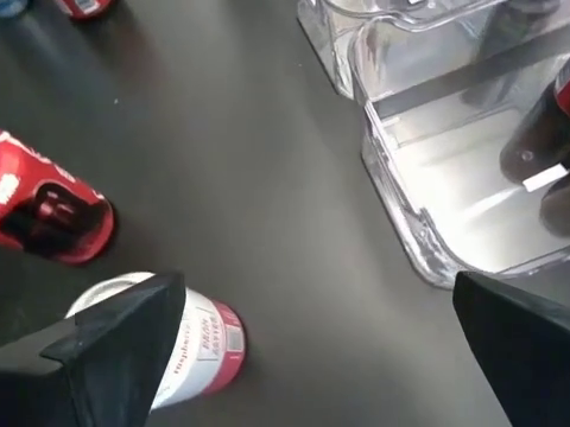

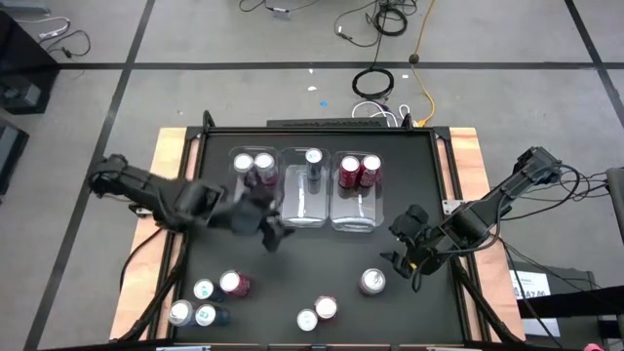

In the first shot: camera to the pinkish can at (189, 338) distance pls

17.9 cm

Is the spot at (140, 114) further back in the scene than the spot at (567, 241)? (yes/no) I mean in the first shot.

Yes

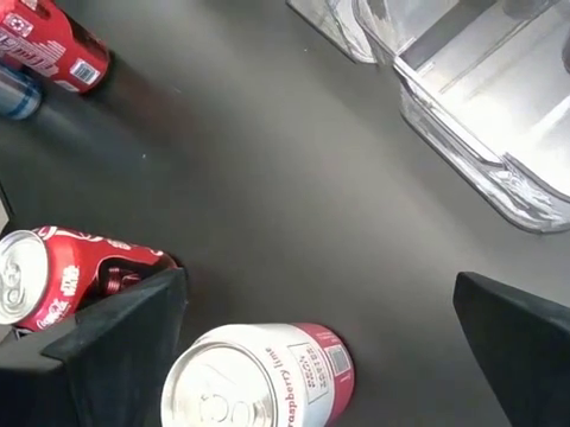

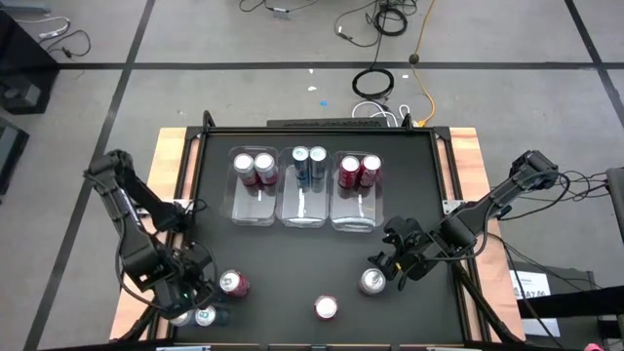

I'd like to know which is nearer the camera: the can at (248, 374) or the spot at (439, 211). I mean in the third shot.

The can at (248, 374)

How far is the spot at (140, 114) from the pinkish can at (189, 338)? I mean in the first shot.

26.0 cm

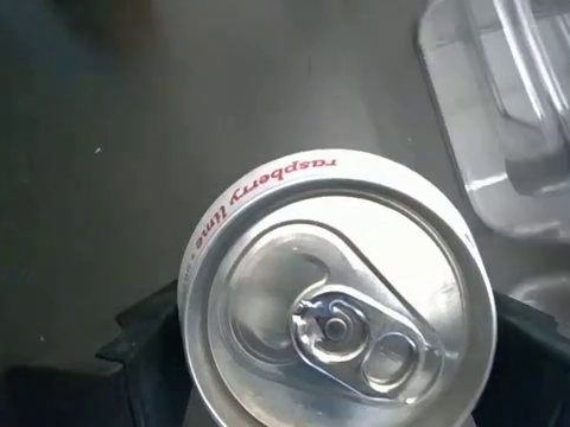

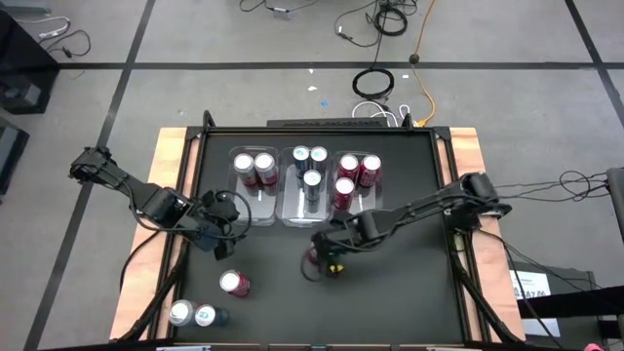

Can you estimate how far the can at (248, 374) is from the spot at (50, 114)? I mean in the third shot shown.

43.1 cm

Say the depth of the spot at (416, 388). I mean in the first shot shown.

25.4 cm

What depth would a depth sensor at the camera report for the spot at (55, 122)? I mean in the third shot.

44.1 cm

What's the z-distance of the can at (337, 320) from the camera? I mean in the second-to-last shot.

7.4 cm

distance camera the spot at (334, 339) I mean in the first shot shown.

27.2 cm

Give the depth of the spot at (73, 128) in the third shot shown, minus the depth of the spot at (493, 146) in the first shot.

12.2 cm

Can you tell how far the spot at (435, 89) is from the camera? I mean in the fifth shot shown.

21.5 cm

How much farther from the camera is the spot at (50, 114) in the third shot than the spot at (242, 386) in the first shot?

17.8 cm

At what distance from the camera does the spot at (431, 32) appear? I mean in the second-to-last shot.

22.1 cm

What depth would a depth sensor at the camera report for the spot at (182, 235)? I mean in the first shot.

31.7 cm

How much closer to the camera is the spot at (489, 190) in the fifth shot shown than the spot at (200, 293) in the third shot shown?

10.9 cm

